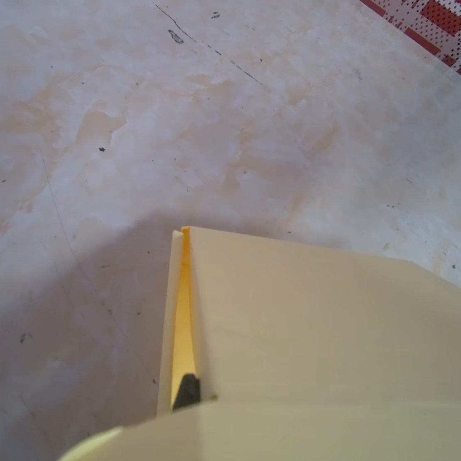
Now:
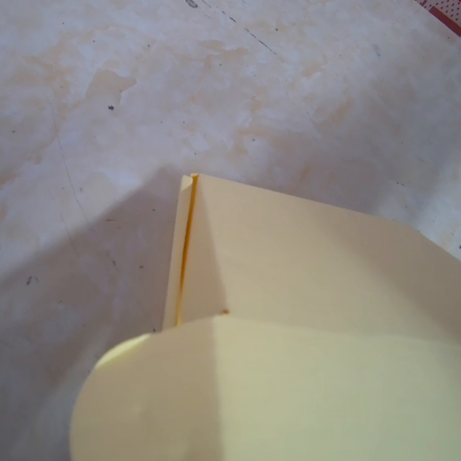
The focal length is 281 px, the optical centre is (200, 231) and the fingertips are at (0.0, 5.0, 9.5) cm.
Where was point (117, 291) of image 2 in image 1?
[115, 342]
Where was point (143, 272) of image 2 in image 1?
[140, 319]
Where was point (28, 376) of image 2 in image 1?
[24, 444]
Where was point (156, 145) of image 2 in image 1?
[148, 185]
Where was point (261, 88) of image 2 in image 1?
[249, 119]
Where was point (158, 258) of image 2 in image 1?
[154, 303]
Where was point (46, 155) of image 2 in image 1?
[37, 203]
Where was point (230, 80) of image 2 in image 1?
[218, 113]
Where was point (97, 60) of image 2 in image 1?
[87, 102]
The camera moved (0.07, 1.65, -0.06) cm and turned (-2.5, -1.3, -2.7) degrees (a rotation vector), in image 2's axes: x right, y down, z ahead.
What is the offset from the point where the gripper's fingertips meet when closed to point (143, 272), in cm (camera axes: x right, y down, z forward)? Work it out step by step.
Same point in image 1: (140, 319)
Lens distortion: small, but non-square pixels can throw off triangulation
Depth ≈ 16.7 cm
Right of the camera = (x − centre x) × depth ÷ focal length = (143 − 200) × 16.7 ÷ 281 = -3.4 cm
Down from the camera = (y − centre y) × depth ÷ focal length = (272 − 231) × 16.7 ÷ 281 = 2.4 cm
From the fingertips = (right, down, depth) − fingertips = (-3.4, 2.4, 16.7) − (0.0, 5.0, 9.5) = (-3.4, -2.6, 7.2) cm
Between the fingers? no
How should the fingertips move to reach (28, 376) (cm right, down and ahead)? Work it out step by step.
Same point in image 1: (24, 444)
Lens distortion: small, but non-square pixels can throw off triangulation
Depth ≈ 13.3 cm
Right of the camera ≈ -8.2 cm
Down from the camera ≈ 6.5 cm
From the fingertips = (right, down, depth) − fingertips = (-8.2, 6.5, 13.3) − (0.0, 5.0, 9.5) = (-8.2, 1.5, 3.8) cm
Between the fingers? no
